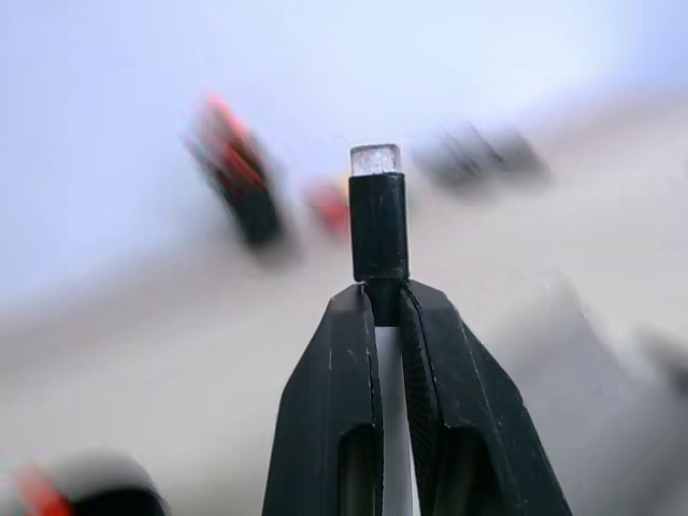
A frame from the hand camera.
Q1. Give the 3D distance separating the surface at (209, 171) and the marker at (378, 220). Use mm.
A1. 445

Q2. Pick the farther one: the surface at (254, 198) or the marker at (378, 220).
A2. surface at (254, 198)

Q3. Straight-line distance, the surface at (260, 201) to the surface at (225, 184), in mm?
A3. 46

